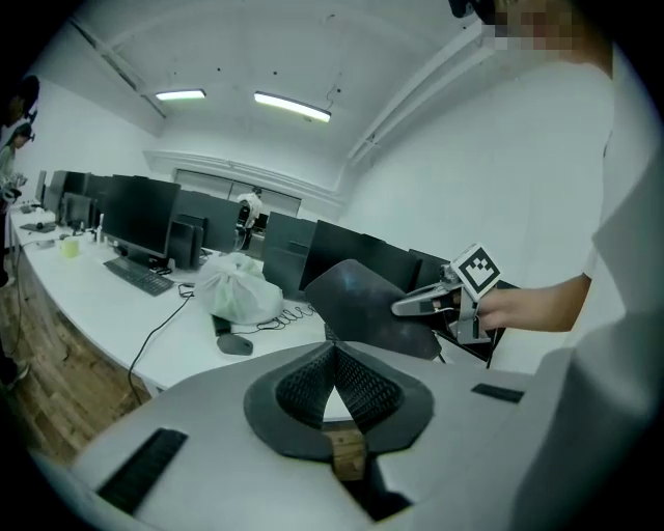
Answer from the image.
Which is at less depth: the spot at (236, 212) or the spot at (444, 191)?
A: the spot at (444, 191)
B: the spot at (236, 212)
B
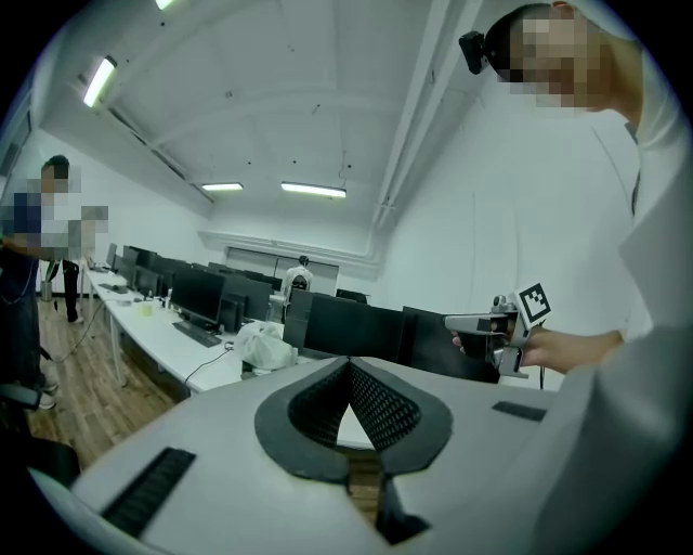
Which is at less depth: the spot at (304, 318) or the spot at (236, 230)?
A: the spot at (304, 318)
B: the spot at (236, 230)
A
